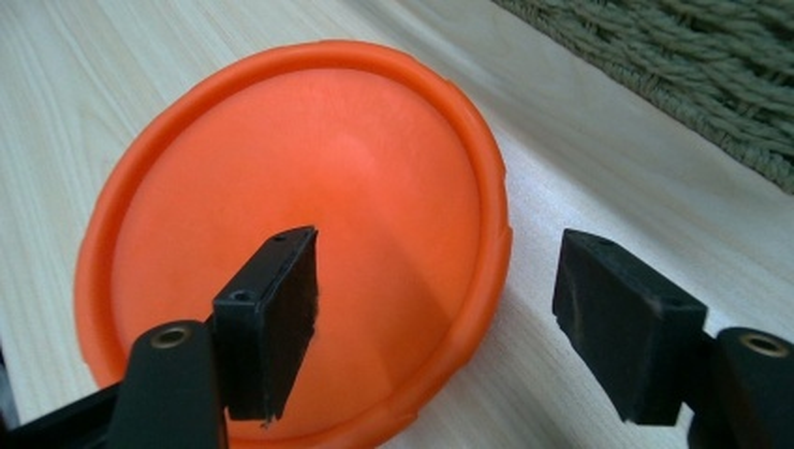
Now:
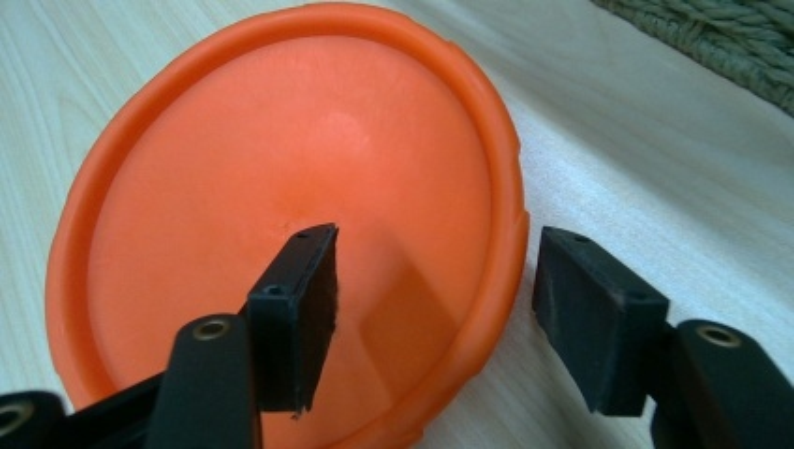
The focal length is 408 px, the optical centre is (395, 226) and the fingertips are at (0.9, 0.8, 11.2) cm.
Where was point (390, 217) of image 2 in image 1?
[391, 229]
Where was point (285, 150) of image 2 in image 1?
[297, 167]
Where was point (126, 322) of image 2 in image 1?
[147, 318]
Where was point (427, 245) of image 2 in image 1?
[424, 254]
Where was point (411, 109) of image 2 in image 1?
[411, 135]
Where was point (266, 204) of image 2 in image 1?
[278, 215]
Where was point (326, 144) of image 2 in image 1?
[335, 163]
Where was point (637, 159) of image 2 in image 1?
[605, 187]
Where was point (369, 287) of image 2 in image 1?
[371, 289]
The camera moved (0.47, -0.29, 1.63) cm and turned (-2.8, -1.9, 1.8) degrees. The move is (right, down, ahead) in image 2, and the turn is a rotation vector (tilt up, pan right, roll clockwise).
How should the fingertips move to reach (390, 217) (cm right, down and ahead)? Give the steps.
Match in image 1: (391, 229)
Lens distortion: small
Corrected for the turn = (391, 229) rotated by (2.8, 1.9, -1.8) degrees = (404, 209)
Disparity in x = 404 - 390 = 14 px
Pixels from centre = 404 - 395 = 9 px
Depth = (focal length * move right - pixels from centre * move ahead) / disparity = (408 * 0.47 - 9 * 1.63) / 14 = (191.76 - 14.67) / 14 = 177.09 / 14 = 12.6 cm
Right of the camera = (x - centre x) * depth / focal length = (390 - 395) * 12.6 / 408 = -0.2 cm
Down from the camera = (y - centre y) * depth / focal length = (217 - 226) * 12.6 / 408 = -0.3 cm
Offset = (right, down, depth) - fingertips = (-0.2, -0.3, 12.6) - (0.9, 0.8, 11.2) = (-1.1, -1.1, 1.4) cm
If I closed now, would that point be between the fingertips? no
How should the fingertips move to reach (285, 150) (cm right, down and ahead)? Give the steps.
Match in image 1: (297, 167)
Lens distortion: small
Corrected for the turn = (297, 167) rotated by (2.8, 1.9, -1.8) degrees = (308, 150)
Disparity in x = 308 - 285 = 23 px
Pixels from centre = 308 - 395 = -87 px
Depth = (focal length * move right - pixels from centre * move ahead) / disparity = (408 * 0.47 - (-87) * 1.63) / 23 = (191.76 - (-141.81)) / 23 = 333.57 / 23 = 14.5 cm
Right of the camera = (x - centre x) * depth / focal length = (285 - 395) * 14.5 / 408 = -3.9 cm
Down from the camera = (y - centre y) * depth / focal length = (150 - 226) * 14.5 / 408 = -2.7 cm
Offset = (right, down, depth) - fingertips = (-3.9, -2.7, 14.5) - (0.9, 0.8, 11.2) = (-4.8, -3.5, 3.3) cm
If I closed now, would that point be between the fingertips? no
